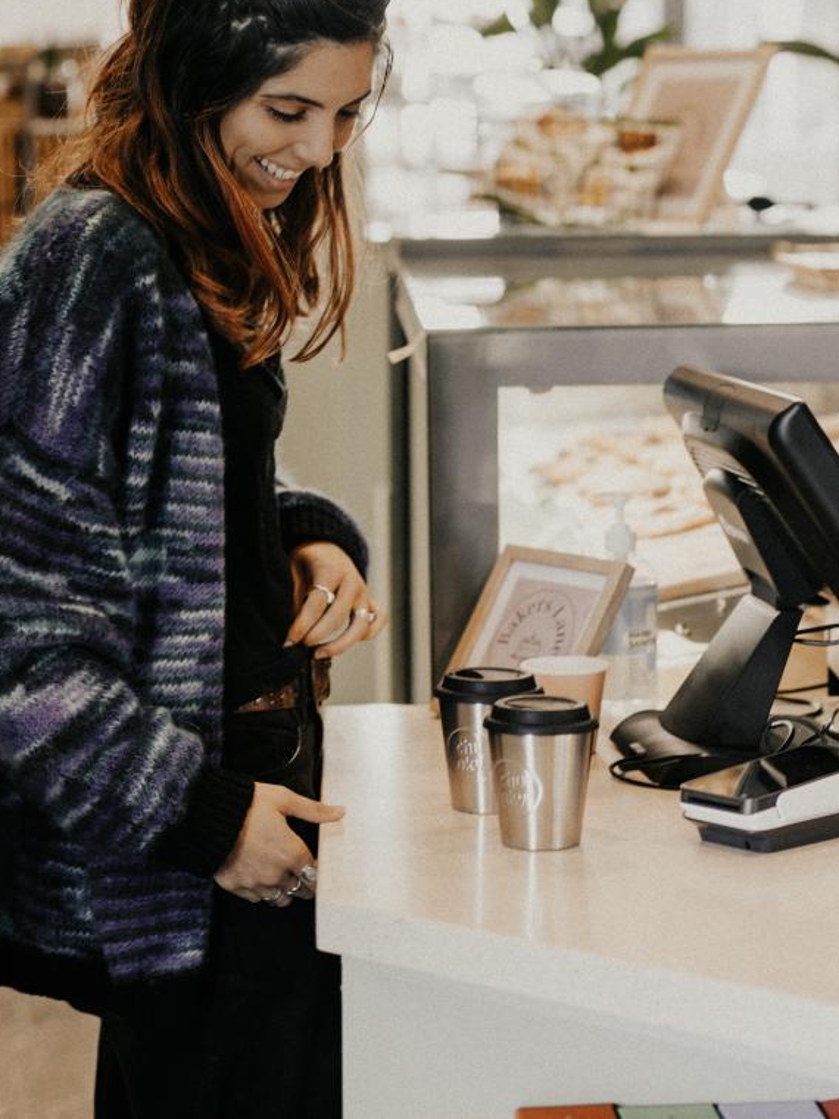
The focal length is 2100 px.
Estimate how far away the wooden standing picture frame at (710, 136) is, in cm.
378.3
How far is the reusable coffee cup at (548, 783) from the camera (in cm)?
171.1
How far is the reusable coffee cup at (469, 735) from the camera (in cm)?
182.8
